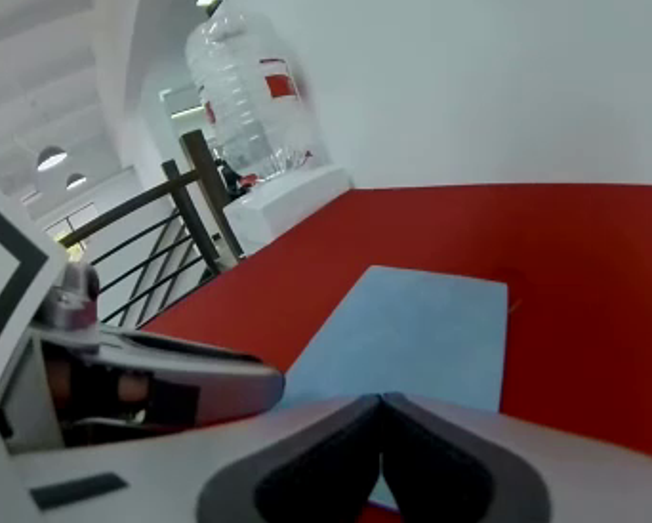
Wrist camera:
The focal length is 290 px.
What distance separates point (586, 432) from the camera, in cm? ~11.8 centimeters
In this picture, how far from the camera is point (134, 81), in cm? ~276.5 centimeters
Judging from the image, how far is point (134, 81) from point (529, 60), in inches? ~154.9 inches
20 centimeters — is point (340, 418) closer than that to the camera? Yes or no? Yes
